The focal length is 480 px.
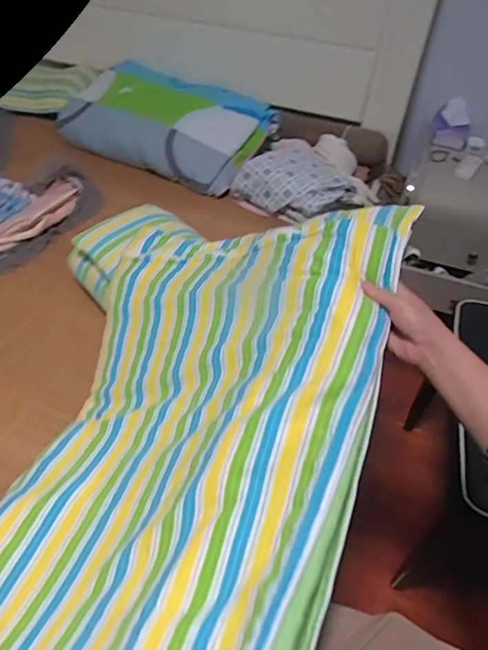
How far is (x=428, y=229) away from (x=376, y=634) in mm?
1322

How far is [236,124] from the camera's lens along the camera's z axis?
4.266 ft

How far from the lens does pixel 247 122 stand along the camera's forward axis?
1.303m

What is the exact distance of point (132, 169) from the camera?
1.335 m

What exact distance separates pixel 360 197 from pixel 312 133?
303 millimetres

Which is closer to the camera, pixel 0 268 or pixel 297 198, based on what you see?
pixel 0 268

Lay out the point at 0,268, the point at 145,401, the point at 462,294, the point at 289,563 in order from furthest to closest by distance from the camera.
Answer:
1. the point at 462,294
2. the point at 0,268
3. the point at 145,401
4. the point at 289,563

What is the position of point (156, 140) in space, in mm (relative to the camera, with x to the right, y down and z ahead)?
(-234, -497, 1275)

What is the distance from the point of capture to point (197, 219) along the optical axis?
1.325 metres

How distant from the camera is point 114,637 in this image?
1.527 ft

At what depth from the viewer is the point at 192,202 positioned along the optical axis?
131.0 cm

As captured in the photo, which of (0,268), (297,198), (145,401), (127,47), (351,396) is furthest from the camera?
(127,47)

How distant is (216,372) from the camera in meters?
0.613

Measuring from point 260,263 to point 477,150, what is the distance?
1.080 m

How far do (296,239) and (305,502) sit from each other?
0.345 m

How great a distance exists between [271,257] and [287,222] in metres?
0.597

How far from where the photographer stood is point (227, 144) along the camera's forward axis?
1279 millimetres

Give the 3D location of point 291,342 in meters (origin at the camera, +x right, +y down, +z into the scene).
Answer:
(0.054, 0.020, 0.547)

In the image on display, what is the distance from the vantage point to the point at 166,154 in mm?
1273

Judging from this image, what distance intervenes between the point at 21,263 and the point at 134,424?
1.966ft

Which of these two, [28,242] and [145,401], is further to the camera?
[28,242]

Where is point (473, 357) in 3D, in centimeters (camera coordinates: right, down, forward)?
(24.5, 3.5, 50.9)

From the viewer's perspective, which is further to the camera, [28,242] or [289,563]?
[28,242]
